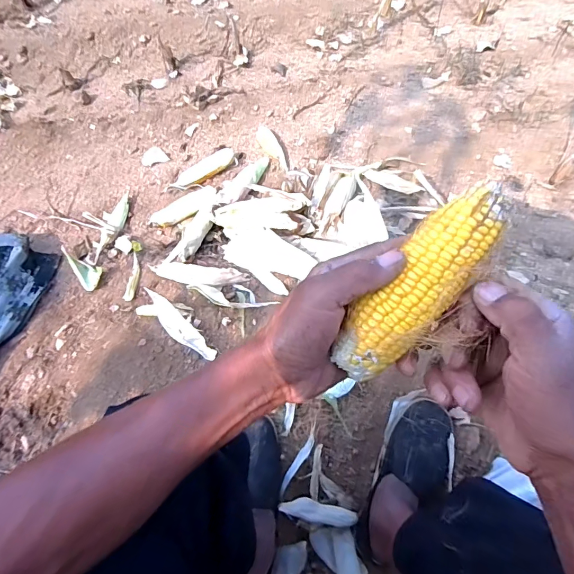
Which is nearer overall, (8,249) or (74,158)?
(8,249)

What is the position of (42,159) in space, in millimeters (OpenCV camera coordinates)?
(-729, -380, 1124)

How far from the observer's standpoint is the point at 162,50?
4.134 ft

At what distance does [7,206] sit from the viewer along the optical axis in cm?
108.3

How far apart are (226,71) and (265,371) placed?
1.294 meters

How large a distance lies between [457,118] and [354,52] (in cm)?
43.8

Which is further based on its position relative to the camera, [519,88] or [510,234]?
[519,88]

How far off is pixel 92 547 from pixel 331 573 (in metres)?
0.576

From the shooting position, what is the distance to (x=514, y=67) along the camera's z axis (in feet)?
3.959

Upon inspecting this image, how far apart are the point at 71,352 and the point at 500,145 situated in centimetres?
123.4

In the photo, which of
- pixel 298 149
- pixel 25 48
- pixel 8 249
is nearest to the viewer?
pixel 8 249

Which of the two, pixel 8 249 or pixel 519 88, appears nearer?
pixel 8 249

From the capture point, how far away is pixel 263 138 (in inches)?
44.68

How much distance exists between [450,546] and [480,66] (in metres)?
1.328

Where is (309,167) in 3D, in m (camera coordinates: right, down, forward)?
(0.061, -0.334, 1.087)

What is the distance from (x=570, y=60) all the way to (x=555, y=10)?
0.933ft

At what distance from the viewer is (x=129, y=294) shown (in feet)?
2.963

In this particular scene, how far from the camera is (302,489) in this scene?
71.6 centimetres

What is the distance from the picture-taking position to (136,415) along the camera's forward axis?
0.906 feet

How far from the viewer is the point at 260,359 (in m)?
0.282

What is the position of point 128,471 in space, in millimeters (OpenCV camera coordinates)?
(-102, 118, 260)

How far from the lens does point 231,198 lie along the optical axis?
1.010 m

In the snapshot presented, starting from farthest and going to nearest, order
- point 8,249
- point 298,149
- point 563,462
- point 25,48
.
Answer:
point 25,48 → point 298,149 → point 8,249 → point 563,462
